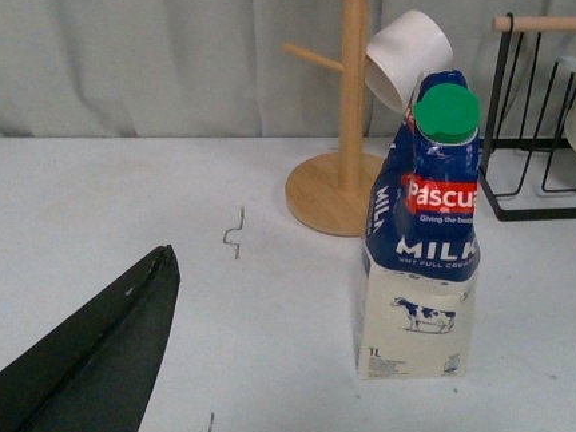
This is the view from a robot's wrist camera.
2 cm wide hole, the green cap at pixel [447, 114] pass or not No.
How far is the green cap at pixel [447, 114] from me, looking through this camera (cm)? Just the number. 26.1
